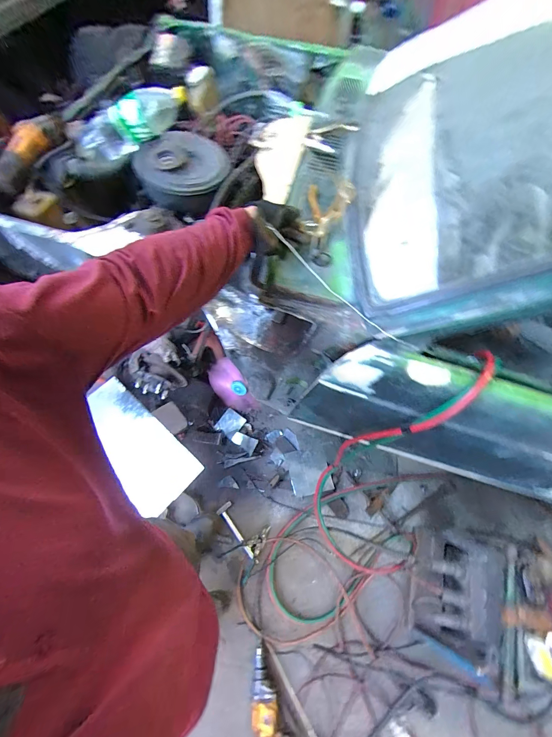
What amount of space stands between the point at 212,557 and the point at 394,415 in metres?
1.11

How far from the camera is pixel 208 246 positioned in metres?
0.46

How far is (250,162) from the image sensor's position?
830mm

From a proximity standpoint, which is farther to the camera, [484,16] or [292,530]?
[292,530]

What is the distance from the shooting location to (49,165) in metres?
0.82

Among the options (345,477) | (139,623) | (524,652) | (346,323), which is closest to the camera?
(139,623)

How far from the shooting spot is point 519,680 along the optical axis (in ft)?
2.31

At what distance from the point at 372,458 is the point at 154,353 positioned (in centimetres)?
113.2

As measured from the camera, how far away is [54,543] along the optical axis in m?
0.22

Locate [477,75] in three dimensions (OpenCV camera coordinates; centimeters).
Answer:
(44.5, -64.4, 67.1)

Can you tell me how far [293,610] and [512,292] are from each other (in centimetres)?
142.6

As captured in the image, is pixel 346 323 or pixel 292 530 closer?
pixel 346 323

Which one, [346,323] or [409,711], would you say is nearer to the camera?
[346,323]

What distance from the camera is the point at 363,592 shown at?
1318 millimetres

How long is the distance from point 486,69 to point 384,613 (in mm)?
1803

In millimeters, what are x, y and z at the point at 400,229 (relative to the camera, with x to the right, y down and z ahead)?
(444, -492, 1077)

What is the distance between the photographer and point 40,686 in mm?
176

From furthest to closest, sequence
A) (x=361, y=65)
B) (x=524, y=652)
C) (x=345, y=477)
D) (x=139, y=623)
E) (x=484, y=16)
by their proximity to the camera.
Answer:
(x=345, y=477) > (x=361, y=65) > (x=484, y=16) > (x=524, y=652) > (x=139, y=623)

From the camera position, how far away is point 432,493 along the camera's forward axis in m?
1.49

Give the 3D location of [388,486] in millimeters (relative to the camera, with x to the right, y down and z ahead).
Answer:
(560, 587, 1477)

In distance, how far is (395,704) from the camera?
3.766 feet

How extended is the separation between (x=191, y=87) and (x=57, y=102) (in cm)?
49.3

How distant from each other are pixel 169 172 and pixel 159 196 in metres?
0.07
